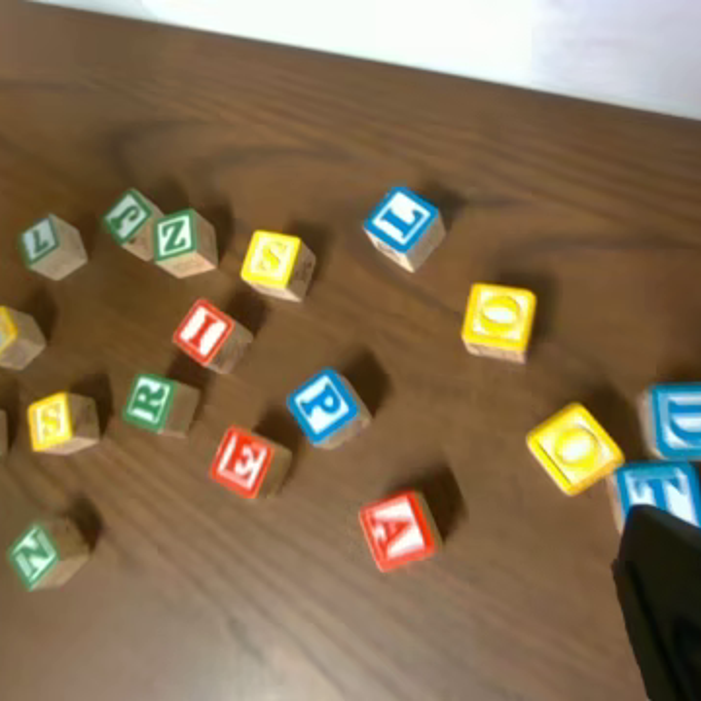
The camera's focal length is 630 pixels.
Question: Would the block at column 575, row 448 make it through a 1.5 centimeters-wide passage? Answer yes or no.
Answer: No.

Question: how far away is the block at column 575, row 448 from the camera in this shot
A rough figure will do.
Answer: Approx. 28 centimeters.

